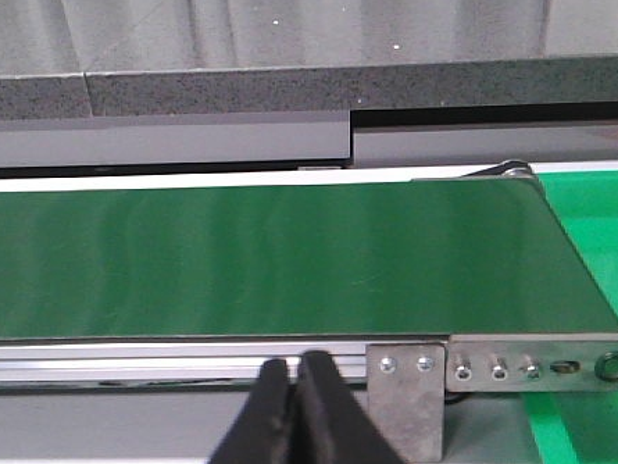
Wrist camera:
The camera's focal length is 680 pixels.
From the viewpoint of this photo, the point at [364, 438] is 0.086 m away.
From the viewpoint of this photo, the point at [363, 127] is 0.606 m away.
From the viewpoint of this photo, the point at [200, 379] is 0.305 m away.
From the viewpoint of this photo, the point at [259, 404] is 0.094 m away.
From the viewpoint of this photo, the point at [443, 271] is 0.335 m away.
